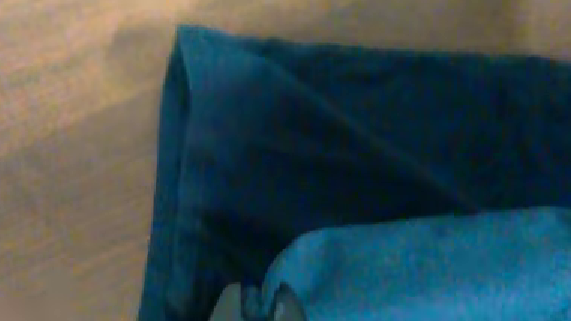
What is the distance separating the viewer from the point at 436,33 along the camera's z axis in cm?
35.7

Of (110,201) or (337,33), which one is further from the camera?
(337,33)

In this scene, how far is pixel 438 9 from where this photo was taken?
36.0 centimetres

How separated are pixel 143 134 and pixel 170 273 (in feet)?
0.29

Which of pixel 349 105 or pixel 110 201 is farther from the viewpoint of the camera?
pixel 349 105

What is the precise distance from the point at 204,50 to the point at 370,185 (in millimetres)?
143

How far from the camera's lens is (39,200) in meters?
0.29

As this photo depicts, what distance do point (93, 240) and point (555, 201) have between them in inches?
12.19

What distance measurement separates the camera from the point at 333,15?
346 mm

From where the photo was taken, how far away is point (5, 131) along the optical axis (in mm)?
297

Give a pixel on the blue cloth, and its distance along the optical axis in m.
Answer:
(457,210), 0.334 m

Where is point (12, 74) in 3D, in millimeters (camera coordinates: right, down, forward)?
(-176, -56, 303)

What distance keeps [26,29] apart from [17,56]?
1.9cm

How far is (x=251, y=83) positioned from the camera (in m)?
0.32

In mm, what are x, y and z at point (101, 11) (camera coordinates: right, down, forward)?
(-125, -101, 319)

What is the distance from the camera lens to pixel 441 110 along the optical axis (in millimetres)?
341

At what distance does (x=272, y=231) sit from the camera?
0.31 m
